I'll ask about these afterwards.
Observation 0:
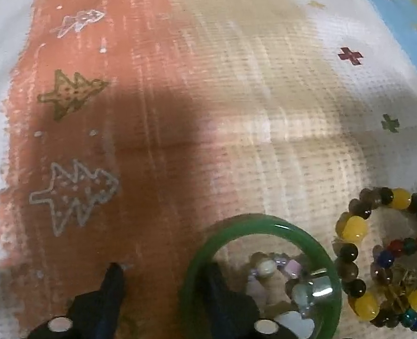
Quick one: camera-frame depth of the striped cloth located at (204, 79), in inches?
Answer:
6.3 inches
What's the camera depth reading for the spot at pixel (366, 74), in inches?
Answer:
7.0 inches
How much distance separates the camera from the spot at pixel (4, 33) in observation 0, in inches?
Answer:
6.8 inches
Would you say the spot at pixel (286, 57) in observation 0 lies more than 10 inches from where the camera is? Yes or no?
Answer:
no
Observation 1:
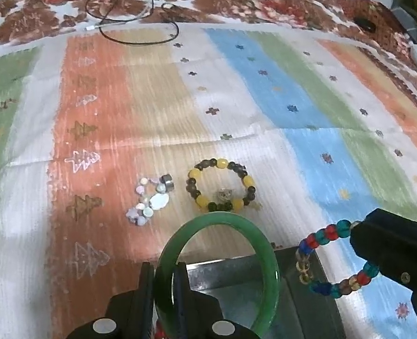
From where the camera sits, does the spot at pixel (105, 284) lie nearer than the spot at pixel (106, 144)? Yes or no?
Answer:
yes
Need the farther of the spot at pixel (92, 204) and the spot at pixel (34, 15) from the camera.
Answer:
the spot at pixel (34, 15)
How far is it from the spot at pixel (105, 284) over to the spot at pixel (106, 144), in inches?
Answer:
7.5 inches
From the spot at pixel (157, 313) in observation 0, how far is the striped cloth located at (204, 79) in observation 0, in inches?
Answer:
4.9 inches
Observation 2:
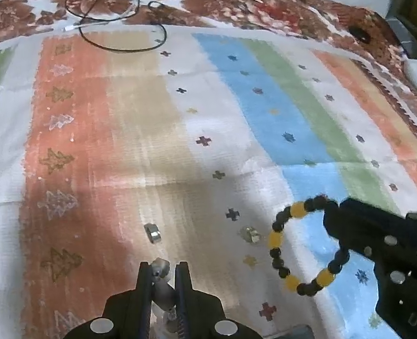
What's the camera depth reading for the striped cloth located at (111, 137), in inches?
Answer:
14.0 inches
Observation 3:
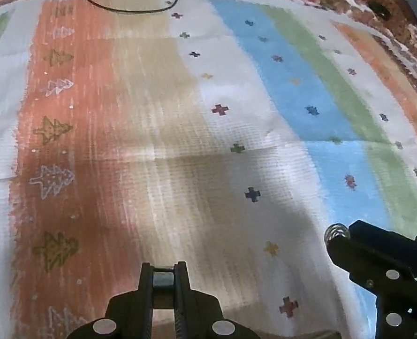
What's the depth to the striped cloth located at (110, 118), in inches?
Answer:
11.7 inches
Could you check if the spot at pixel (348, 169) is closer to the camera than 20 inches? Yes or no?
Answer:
yes
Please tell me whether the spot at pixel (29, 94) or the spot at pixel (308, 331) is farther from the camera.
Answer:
the spot at pixel (29, 94)
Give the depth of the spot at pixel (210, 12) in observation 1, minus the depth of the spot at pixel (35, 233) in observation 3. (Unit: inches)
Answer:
21.0 inches
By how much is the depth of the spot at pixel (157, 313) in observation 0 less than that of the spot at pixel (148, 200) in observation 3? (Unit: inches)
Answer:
5.9 inches
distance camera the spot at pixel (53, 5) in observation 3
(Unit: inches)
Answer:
16.3 inches
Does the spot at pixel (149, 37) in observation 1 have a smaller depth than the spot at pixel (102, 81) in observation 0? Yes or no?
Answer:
no
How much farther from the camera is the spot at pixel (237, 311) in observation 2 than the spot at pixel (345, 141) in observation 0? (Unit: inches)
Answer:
4.1 inches
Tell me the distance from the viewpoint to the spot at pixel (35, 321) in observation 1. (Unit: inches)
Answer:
7.6 inches
